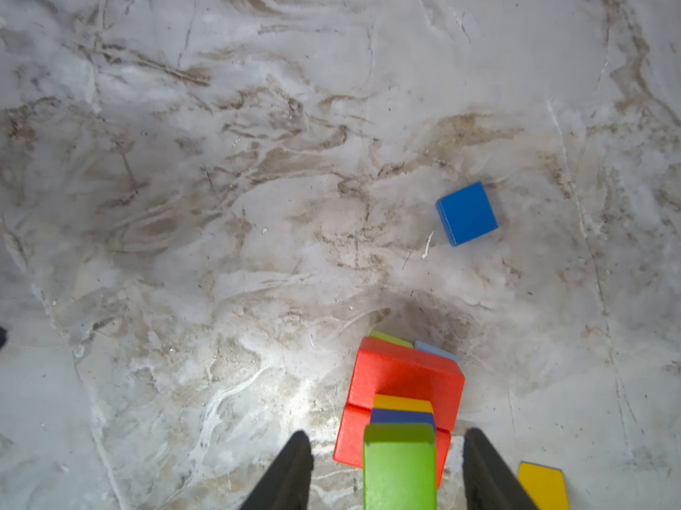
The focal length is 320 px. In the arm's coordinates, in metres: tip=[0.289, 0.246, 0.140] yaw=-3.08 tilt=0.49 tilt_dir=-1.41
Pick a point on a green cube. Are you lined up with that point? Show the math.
Green cube: at (399, 446)
Spot straight below the gripper: (391, 366)
Gap right in the image ≈ 0.004 m
Gap up in the image ≈ -0.015 m
Image right, in the arm's axes = (cos(yaw), sin(yaw)) = (cos(-3.08), sin(-3.08)) = (-0.998, -0.062)
Image up, in the arm's axes = (-sin(yaw), cos(yaw)) = (0.062, -0.998)
Move = gap right · image right + gap up · image up = 0.004 · (-0.998, -0.062) + (-0.015) · (0.062, -0.998) = (-0.005, 0.015) m
New position = tip + move = (0.289, 0.246) + (-0.005, 0.015) = (0.284, 0.261) m
Distance to move = √((-0.005)² + 0.015²) = 0.016 m
Lined up (within 0.02 m)? 0.016 < 0.02, so yes
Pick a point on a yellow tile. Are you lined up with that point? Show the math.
Yellow tile: at (540, 480)
Spot straight below the gripper: (391, 366)
Gap right in the image ≈ 0.096 m
Gap up in the image ≈ -0.080 m
Image right, in the arm's axes = (cos(yaw), sin(yaw)) = (cos(-3.08), sin(-3.08)) = (-0.998, -0.062)
Image up, in the arm's axes = (-sin(yaw), cos(yaw)) = (0.062, -0.998)
Move = gap right · image right + gap up · image up = 0.096 · (-0.998, -0.062) + (-0.080) · (0.062, -0.998) = (-0.101, 0.074) m
New position = tip + move = (0.289, 0.246) + (-0.101, 0.074) = (0.188, 0.320) m
Distance to move = √((-0.101)² + 0.074²) = 0.125 m
Lined up (within 0.02 m)? 0.125 ≥ 0.02, so no
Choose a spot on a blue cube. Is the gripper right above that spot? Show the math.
Blue cube: at (466, 213)
Spot straight below the gripper: (391, 366)
Gap right in the image ≈ 0.046 m
Gap up in the image ≈ 0.081 m
Image right, in the arm's axes = (cos(yaw), sin(yaw)) = (cos(-3.08), sin(-3.08)) = (-0.998, -0.062)
Image up, in the arm's axes = (-sin(yaw), cos(yaw)) = (0.062, -0.998)
Move = gap right · image right + gap up · image up = 0.046 · (-0.998, -0.062) + 0.081 · (0.062, -0.998) = (-0.041, -0.084) m
New position = tip + move = (0.289, 0.246) + (-0.041, -0.084) = (0.248, 0.162) m
Distance to move = √((-0.041)² + (-0.084)²) = 0.093 m
Lined up (within 0.02 m)? 0.093 ≥ 0.02, so no
